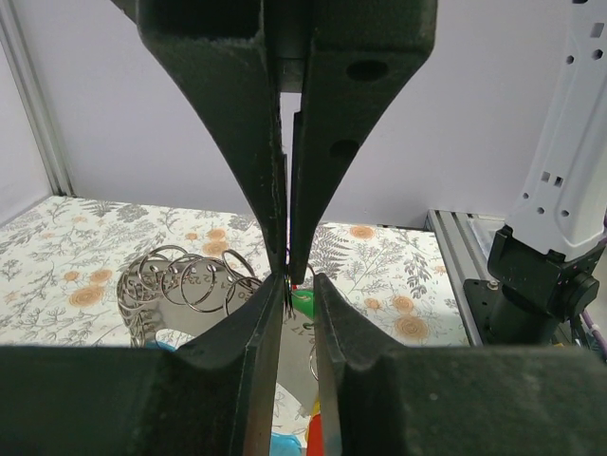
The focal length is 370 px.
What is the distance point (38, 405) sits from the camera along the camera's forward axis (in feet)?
0.102

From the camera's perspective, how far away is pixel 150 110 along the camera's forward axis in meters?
0.661

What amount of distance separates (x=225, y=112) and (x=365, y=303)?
1.364ft

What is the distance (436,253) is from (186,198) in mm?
487

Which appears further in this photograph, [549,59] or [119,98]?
[119,98]

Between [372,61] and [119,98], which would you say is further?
[119,98]

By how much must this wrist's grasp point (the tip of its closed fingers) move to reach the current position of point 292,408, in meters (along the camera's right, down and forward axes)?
(-0.008, 0.146, 0.195)

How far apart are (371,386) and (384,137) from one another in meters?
0.635

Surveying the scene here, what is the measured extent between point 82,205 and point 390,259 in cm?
55.3

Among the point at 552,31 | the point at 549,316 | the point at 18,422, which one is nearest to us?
the point at 18,422

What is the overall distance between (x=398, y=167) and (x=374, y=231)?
13.0 centimetres

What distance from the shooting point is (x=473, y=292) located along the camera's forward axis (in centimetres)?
48.3

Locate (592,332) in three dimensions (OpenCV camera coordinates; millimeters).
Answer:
(337, 118, 428)

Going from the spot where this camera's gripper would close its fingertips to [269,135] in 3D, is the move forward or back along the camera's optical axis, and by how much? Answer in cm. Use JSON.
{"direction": "back", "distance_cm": 5.6}

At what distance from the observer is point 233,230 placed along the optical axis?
614 millimetres

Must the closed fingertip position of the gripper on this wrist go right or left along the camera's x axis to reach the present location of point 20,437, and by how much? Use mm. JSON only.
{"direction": "left", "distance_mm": 19}

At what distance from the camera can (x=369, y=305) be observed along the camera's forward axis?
469mm

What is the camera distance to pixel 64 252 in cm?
54.3

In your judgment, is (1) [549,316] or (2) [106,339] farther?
(2) [106,339]

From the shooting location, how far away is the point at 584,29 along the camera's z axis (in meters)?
0.245

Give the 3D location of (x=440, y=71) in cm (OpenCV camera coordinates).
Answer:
(21.2, -25.2, 57.4)

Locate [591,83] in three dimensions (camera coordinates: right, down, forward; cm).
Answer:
(19.6, -10.3, 25.1)

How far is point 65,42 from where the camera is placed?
616mm

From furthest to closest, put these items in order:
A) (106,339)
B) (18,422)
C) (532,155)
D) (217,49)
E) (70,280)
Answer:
(532,155), (70,280), (106,339), (217,49), (18,422)

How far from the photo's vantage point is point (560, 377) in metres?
0.033

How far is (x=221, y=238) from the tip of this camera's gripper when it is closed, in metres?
0.459

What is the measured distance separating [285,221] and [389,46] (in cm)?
7.6
